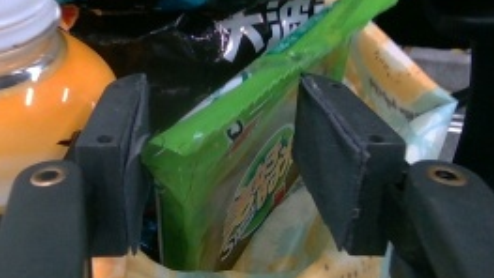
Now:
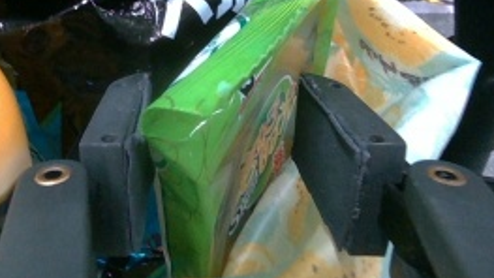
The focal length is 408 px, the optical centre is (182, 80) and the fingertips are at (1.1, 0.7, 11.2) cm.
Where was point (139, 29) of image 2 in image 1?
[208, 51]
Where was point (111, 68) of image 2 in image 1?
[175, 79]
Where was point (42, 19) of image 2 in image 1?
[134, 37]
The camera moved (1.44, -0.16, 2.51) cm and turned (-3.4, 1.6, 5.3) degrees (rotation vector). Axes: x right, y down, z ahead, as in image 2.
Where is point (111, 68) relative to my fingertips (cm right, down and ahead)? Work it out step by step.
In image 1: (175, 79)
Lens distortion: small
With the camera's turn undone = (175, 79) rotated by (3.4, -1.6, -5.3) degrees = (162, 56)
Parallax in x = 162 - 111 = 51 px
Pixels from centre = 162 - 182 = -20 px
Depth = (focal length * move right - pixels from centre * move ahead) / parallax = (408 * 1.44 - (-20) * 2.51) / 51 = (587.52 - (-50.2)) / 51 = 637.72 / 51 = 12.5 cm
Right of the camera = (x - centre x) * depth / focal length = (111 - 182) * 12.5 / 408 = -2.2 cm
Down from the camera = (y - centre y) * depth / focal length = (68 - 80) * 12.5 / 408 = -0.4 cm
Offset = (right, down, depth) - fingertips = (-2.2, -0.4, 12.5) - (1.1, 0.7, 11.2) = (-3.3, -1.1, 1.3) cm
Would closing now pinch that exact spot? maybe
